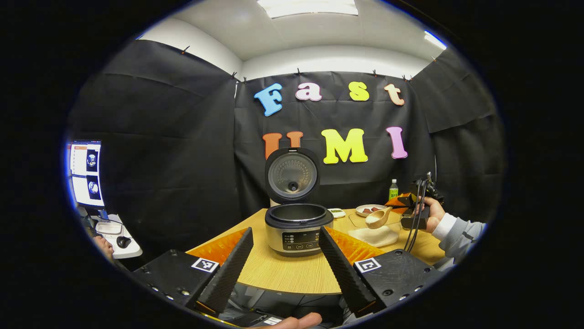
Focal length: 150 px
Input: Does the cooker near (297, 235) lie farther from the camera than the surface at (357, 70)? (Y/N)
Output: N.
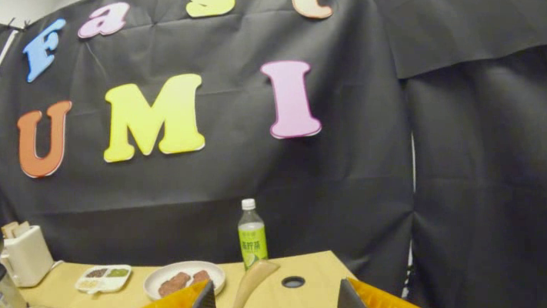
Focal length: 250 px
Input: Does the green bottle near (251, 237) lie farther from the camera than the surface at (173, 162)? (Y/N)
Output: N.
